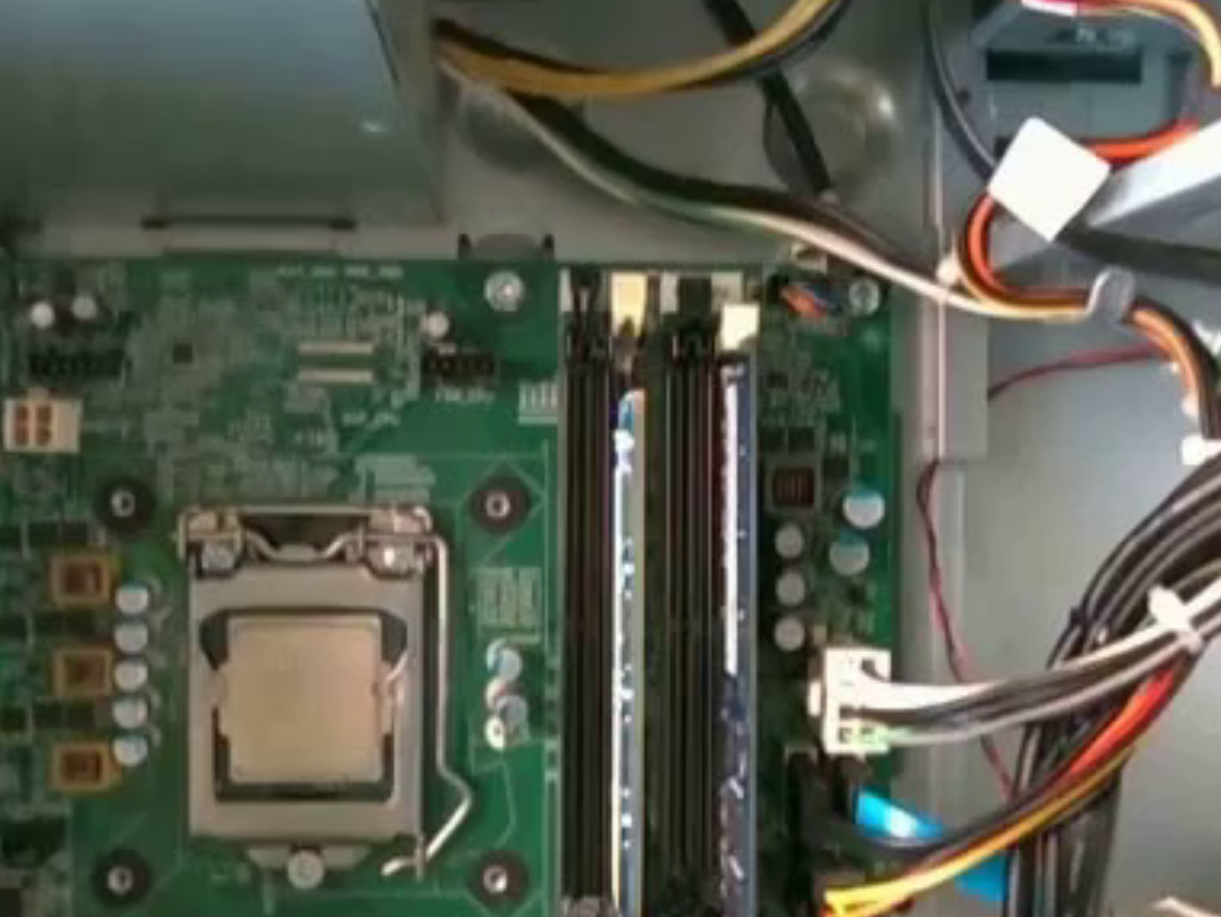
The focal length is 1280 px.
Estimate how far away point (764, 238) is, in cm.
26.4
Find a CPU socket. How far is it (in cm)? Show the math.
Location: (312, 601)
Endpoints: (312, 508), (312, 844)
Span in pixels = 844 − 508 = 336 px
Real span ≈ 6.7 cm
Distance = focal length × real span / span in pixels = 1280 × 6.7 / 336 = 25.5 cm
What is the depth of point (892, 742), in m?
0.230
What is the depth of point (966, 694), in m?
0.216
